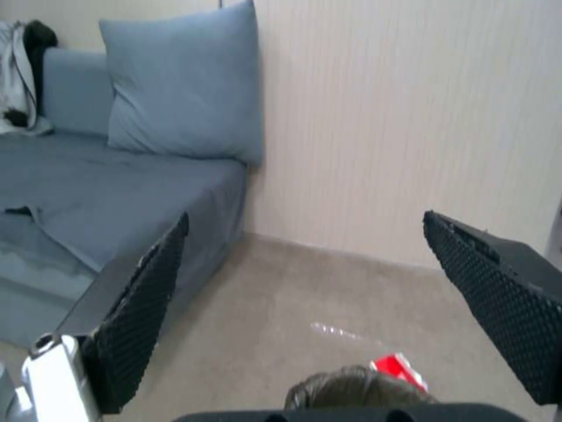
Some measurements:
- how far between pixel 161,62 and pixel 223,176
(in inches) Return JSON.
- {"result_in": 16.5}
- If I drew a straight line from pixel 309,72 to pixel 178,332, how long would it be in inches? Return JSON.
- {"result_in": 32.9}
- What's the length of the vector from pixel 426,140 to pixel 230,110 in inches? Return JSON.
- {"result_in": 29.4}
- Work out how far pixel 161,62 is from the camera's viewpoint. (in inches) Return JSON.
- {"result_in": 42.6}
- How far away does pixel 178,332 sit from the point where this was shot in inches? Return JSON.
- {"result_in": 33.5}
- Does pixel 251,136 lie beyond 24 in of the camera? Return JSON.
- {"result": true}
